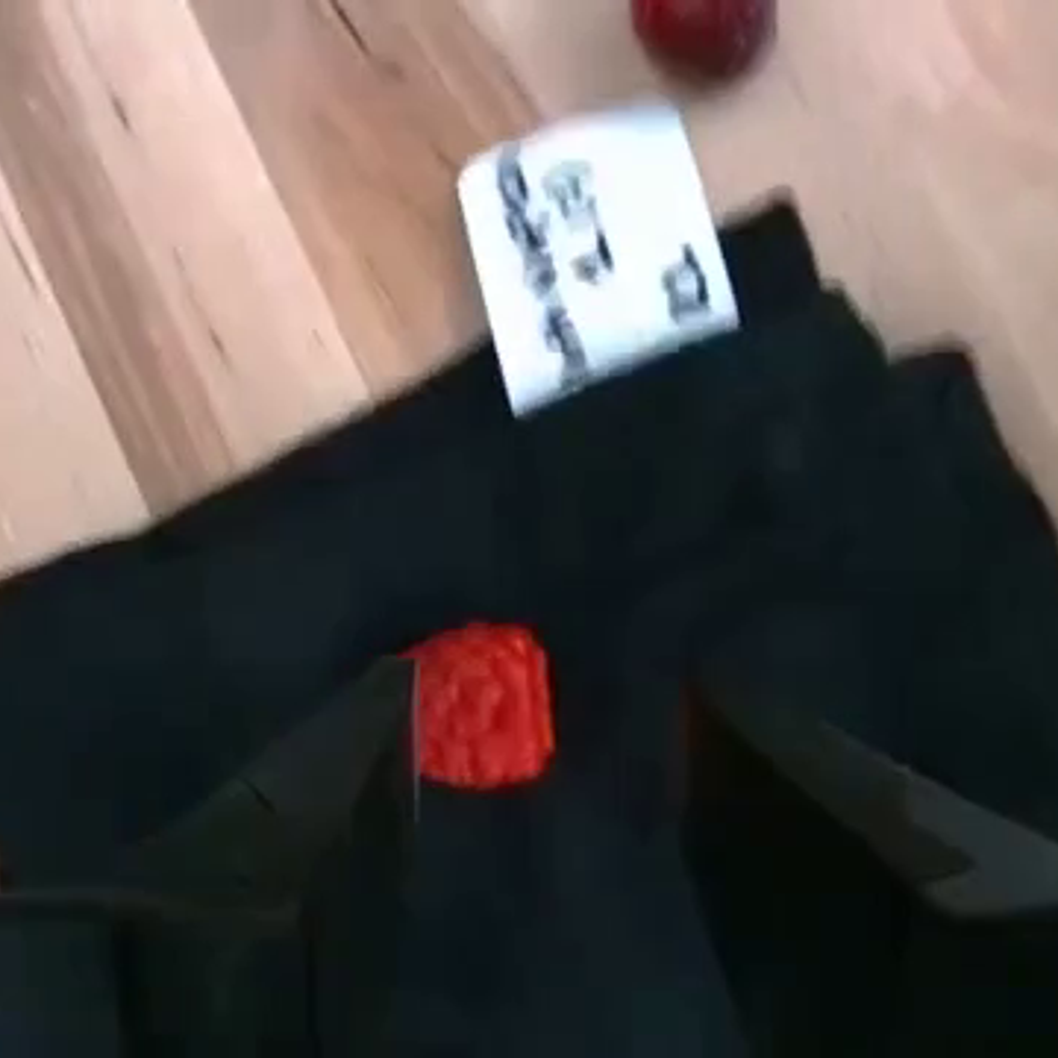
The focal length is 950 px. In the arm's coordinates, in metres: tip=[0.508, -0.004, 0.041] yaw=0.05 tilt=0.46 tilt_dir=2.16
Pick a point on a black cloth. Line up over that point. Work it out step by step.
Black cloth: pixel (753, 524)
Spot straight below the gripper: (585, 670)
Gap right in the image ≈ 0.023 m
Gap up in the image ≈ 0.020 m
Image right, in the arm's axes = (cos(yaw), sin(yaw)) = (cos(0.05), sin(0.05)) = (0.999, 0.050)
Image up, in the arm's axes = (-sin(yaw), cos(yaw)) = (-0.050, 0.999)
Move = gap right × image right + gap up × image up = 0.023 × (0.999, 0.050) + 0.020 × (-0.050, 0.999) = (0.022, 0.021) m
Target = tip + move = (0.508, -0.004) + (0.022, 0.021) = (0.530, 0.017) m
Distance to move = √(0.022² + 0.021²) = 0.030 m
Lined up already (within 0.02 m)? 0.030 ≥ 0.02, so no
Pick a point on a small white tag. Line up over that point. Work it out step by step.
Small white tag: pixel (603, 277)
Spot straight below the gripper: (585, 670)
Gap right in the image ≈ 0.003 m
Gap up in the image ≈ 0.057 m
Image right, in the arm's axes = (cos(yaw), sin(yaw)) = (cos(0.05), sin(0.05)) = (0.999, 0.050)
Image up, in the arm's axes = (-sin(yaw), cos(yaw)) = (-0.050, 0.999)
Move = gap right × image right + gap up × image up = 0.003 × (0.999, 0.050) + 0.057 × (-0.050, 0.999) = (0.000, 0.057) m
Target = tip + move = (0.508, -0.004) + (0.000, 0.057) = (0.508, 0.053) m
Distance to move = √(0.000² + 0.057²) = 0.057 m
Lined up already (within 0.02 m)? 0.057 ≥ 0.02, so no
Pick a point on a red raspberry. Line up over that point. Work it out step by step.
Red raspberry: pixel (486, 724)
Spot straight below the gripper: (585, 670)
Gap right in the image ≈ -0.013 m
Gap up in the image ≈ -0.007 m
Image right, in the arm's axes = (cos(yaw), sin(yaw)) = (cos(0.05), sin(0.05)) = (0.999, 0.050)
Image up, in the arm's axes = (-sin(yaw), cos(yaw)) = (-0.050, 0.999)
Move = gap right × image right + gap up × image up = -0.013 × (0.999, 0.050) + (-0.007) × (-0.050, 0.999) = (-0.013, -0.008) m
Target = tip + move = (0.508, -0.004) + (-0.013, -0.008) = (0.495, -0.012) m
Distance to move = √((-0.013)² + (-0.008)²) = 0.015 m
Lined up already (within 0.02 m)? 0.015 < 0.02, so yes
